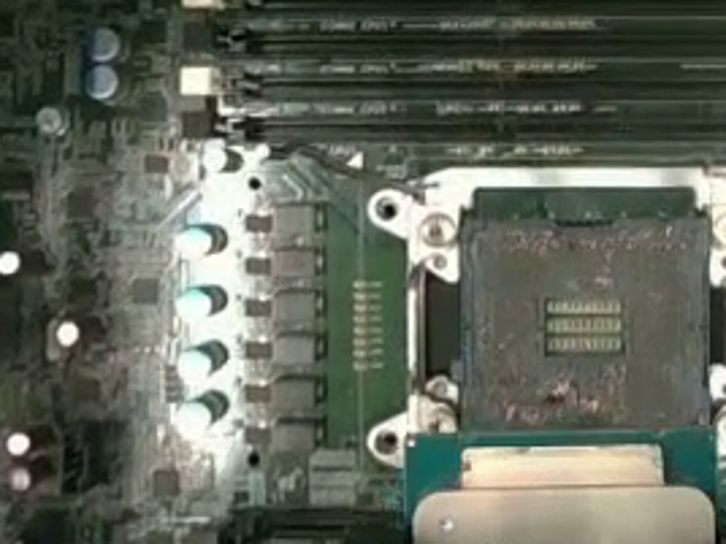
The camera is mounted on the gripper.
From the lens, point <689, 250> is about 249 mm away.
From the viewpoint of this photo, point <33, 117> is 273 mm away.
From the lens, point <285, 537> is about 268 mm away.
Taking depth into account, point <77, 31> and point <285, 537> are 133 mm apart.
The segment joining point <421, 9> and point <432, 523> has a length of 141 mm.
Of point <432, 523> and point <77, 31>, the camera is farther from point <77, 31>.
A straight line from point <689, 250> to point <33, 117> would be 163 mm long.
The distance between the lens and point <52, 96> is 272 mm.
